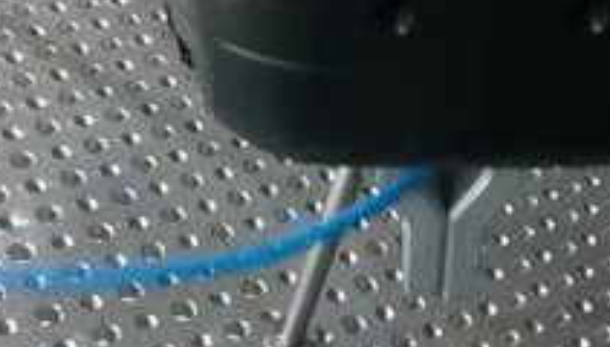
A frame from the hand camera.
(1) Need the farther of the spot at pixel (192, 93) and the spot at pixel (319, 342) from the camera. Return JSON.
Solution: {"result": "spot at pixel (192, 93)"}
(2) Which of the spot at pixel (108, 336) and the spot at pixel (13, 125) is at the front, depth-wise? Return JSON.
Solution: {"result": "spot at pixel (108, 336)"}
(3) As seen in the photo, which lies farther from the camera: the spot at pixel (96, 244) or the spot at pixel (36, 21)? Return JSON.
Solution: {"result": "spot at pixel (36, 21)"}
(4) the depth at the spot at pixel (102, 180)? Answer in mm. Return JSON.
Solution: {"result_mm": 352}
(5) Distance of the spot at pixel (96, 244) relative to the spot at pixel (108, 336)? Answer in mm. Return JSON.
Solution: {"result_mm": 38}
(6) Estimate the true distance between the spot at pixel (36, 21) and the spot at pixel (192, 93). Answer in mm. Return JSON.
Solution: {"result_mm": 77}
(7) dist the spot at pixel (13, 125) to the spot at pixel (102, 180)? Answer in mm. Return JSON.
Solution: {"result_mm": 44}
